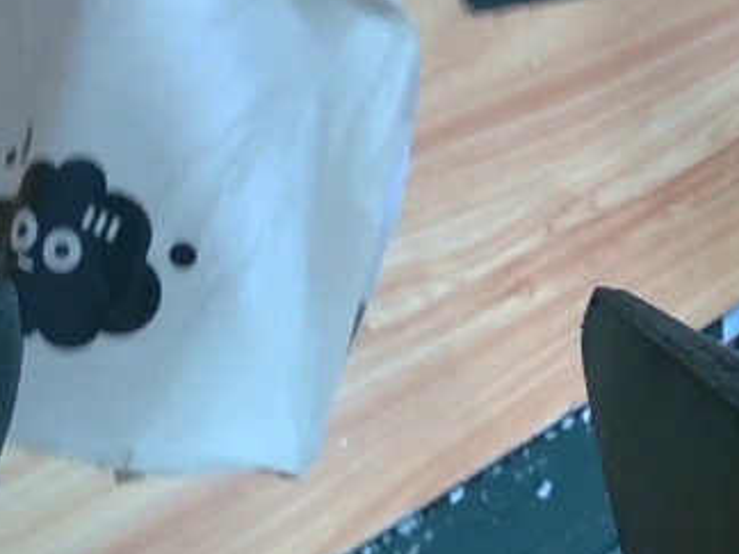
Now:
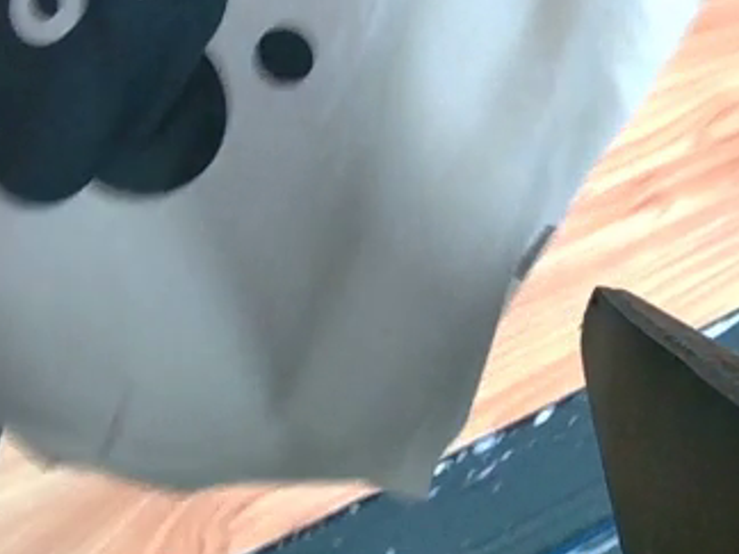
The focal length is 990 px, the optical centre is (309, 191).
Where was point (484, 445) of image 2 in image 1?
[406, 527]
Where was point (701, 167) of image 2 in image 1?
[556, 256]
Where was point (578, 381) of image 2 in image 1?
[483, 458]
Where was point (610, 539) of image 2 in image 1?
out of view
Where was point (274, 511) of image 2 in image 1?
out of view
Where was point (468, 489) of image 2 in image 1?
out of view
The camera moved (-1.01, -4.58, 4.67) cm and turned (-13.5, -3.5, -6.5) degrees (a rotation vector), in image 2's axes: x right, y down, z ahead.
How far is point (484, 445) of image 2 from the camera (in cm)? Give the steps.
In image 1: (406, 527)
Lens distortion: small
Without the rotation = (406, 527) rotated by (13.5, 3.5, 6.5) degrees = (437, 295)
Shift in y = 295 - 445 = -150 px
Pixels from centre = 295 - 191 = 104 px
Depth = (focal length · move down - pixels from centre · move ahead) / shift = (990 · (-4.58) - 104 · 4.67) / (-150) = (-4534.2 - 485.68) / (-150) = -5019.88 / (-150) = 33.5 cm
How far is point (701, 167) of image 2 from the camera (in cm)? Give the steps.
In image 1: (556, 256)
Lens distortion: small
Without the rotation = (556, 256) rotated by (13.5, 3.5, 6.5) degrees = (628, 53)
Shift in y = 53 - 167 = -114 px
Pixels from centre = 53 - 191 = -138 px
Depth = (focal length · move down - pixels from centre · move ahead) / shift = (990 · (-4.58) - (-138) · 4.67) / (-114) = (-4534.2 - (-644.46)) / (-114) = -3889.74 / (-114) = 34.1 cm
